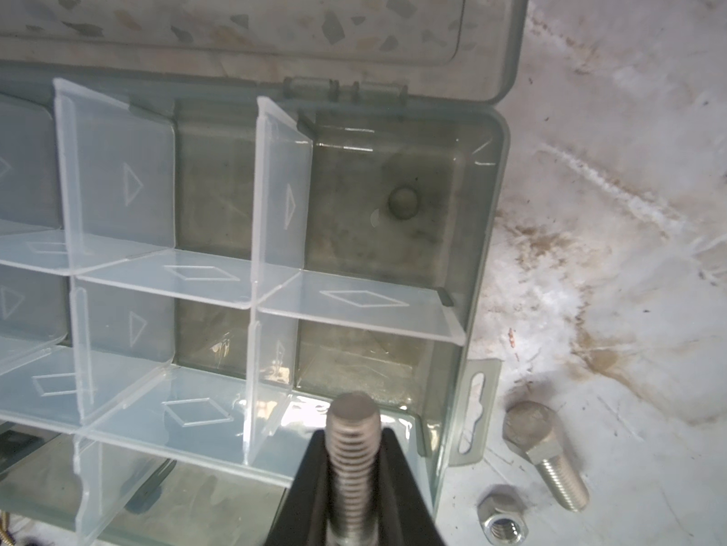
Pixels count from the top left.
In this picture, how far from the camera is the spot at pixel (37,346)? ~16.6 cm.
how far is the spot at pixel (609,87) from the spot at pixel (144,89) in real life ~18.4 cm.
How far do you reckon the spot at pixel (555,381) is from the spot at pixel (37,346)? ~27.9 cm.
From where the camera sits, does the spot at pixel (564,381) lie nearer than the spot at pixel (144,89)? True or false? False.
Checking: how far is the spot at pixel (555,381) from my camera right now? ~15.6 cm.
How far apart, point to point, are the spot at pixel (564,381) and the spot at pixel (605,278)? ~5.0 cm.
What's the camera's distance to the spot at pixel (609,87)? ~13.0 cm.
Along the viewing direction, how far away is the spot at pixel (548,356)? ~15.4 cm.
